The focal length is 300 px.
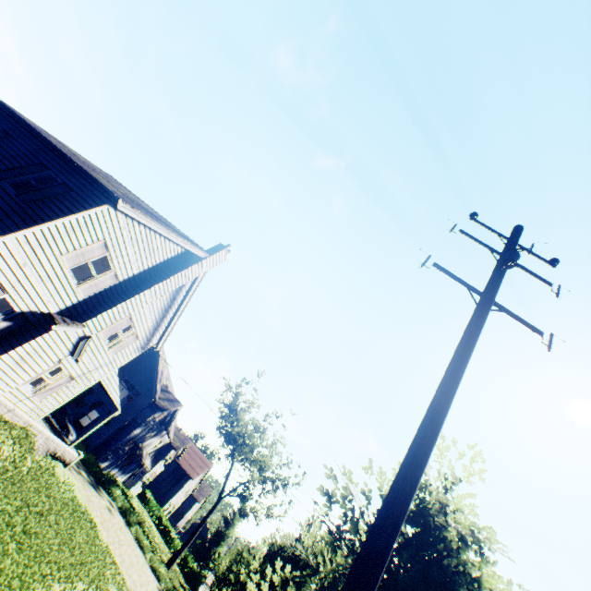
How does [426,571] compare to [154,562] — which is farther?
[154,562]

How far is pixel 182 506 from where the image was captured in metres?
69.8

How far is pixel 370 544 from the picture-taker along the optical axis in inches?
94.1

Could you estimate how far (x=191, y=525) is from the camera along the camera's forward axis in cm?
6788

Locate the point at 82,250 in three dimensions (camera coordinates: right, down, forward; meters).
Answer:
(-8.20, -1.73, 11.39)

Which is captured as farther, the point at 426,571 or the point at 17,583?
the point at 17,583

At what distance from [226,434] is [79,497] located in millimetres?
19650

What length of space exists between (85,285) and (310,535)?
40.7 ft

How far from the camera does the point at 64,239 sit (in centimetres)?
1064

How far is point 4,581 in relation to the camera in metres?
7.70

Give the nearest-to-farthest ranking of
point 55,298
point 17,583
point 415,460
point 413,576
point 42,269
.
1. point 415,460
2. point 413,576
3. point 17,583
4. point 42,269
5. point 55,298

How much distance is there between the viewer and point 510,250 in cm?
554

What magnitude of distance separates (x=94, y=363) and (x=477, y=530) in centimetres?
1736

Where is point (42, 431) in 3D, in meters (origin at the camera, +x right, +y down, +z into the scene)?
(-13.07, 7.05, 15.30)

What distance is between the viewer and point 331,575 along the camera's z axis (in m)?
5.45

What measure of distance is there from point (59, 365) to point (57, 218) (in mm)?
7545

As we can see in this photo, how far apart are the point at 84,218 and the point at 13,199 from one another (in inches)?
90.5

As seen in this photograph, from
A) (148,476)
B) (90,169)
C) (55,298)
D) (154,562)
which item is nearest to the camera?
(55,298)

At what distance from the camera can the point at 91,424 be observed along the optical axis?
28031 millimetres

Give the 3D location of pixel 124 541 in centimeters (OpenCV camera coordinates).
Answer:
(-1204, 1729, 2077)

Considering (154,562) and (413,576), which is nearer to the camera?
(413,576)

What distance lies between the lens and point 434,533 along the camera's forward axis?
452cm

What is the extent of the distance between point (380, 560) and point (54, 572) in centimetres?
1481
